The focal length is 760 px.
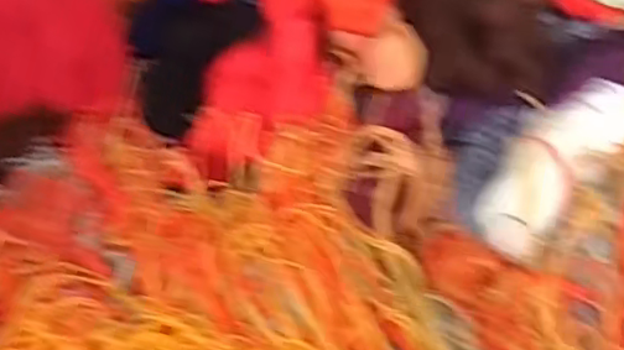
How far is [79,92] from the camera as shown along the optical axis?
61.8 centimetres

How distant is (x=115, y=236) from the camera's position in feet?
2.016

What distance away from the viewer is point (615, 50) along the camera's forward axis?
579 millimetres

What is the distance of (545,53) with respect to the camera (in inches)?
23.00

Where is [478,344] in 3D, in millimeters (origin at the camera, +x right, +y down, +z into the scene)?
(123, 125, 560)

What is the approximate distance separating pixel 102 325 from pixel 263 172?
0.168 meters

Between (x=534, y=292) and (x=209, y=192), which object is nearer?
(x=534, y=292)

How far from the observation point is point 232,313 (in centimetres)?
56.3

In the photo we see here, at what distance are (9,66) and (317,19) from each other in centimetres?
23.1

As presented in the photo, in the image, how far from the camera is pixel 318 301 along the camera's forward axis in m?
0.562

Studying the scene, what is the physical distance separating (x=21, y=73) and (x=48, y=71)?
0.023 m

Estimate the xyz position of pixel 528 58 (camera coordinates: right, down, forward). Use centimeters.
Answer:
(16.8, -9.0, 58.4)

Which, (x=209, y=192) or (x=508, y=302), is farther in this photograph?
(x=209, y=192)

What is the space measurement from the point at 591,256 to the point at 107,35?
0.417 metres

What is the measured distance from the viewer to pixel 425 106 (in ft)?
1.981

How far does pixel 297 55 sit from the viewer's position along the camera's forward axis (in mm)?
615

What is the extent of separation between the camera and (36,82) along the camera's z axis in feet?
1.899

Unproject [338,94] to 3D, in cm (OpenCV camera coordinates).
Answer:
(2.2, -6.5, 61.2)

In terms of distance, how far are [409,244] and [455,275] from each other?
44 millimetres

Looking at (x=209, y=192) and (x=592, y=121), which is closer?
(x=592, y=121)

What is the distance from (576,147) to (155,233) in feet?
1.107
